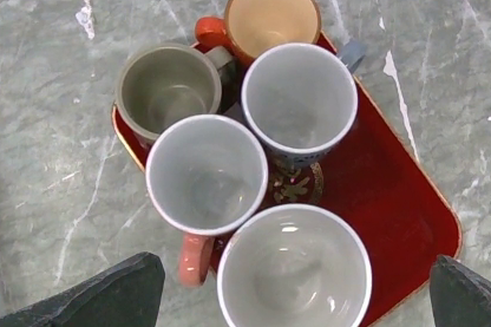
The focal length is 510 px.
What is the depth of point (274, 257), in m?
0.360
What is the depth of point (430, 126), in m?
0.407
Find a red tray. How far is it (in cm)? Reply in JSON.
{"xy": [379, 193], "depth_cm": 39.1}
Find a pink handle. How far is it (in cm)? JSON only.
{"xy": [198, 246], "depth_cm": 29.7}
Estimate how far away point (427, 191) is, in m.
0.383
